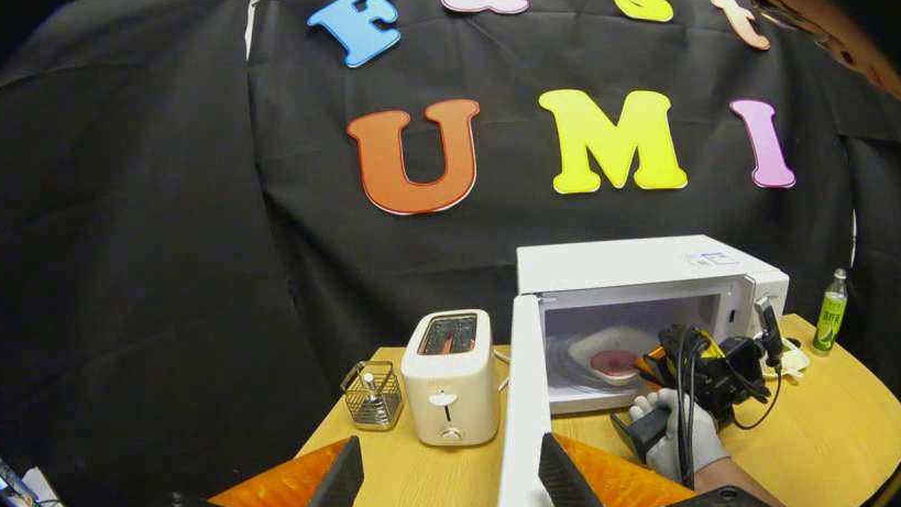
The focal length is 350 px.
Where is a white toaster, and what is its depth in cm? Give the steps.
Location: (449, 372)
Opposite edges: (404, 384), (494, 374)
Apparent size = sqrt((494 - 404)^2 + (384 - 374)^2) = 91 px
Physical size: about 11.3 cm
Depth = focal length * physical size / apparent size = 350 * 11.3 / 91 = 43.5 cm
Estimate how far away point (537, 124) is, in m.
0.690
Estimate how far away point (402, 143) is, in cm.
70.7
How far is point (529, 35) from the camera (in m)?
0.614
